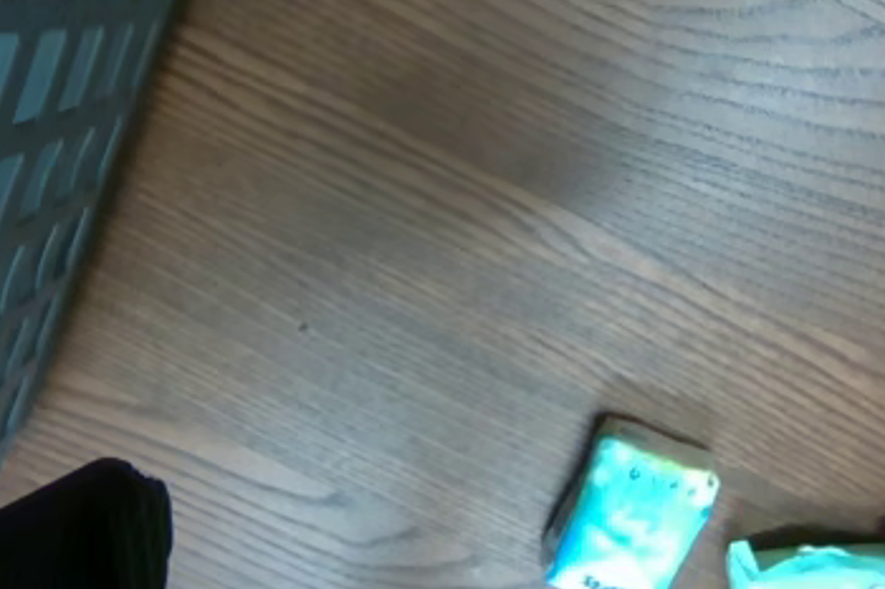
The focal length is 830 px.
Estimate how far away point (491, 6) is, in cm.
32.1
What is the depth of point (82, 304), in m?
0.350
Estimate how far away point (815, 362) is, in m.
0.353
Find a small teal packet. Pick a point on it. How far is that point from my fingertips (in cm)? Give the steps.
Where the fingertips would meet: at (536, 510), depth ≈ 9.5 cm
Small teal packet: at (638, 504), depth ≈ 33.7 cm
Forward = object depth − fingertip depth = 33.7 − 9.5 = 24.2 cm
Right of the fingertips ≈ 3.9 cm
Down from the fingertips ≈ 8.3 cm
Distance = √(forward² + right² + down²) = √(24.2² + 3.9² + 8.3²) = 25.9 cm
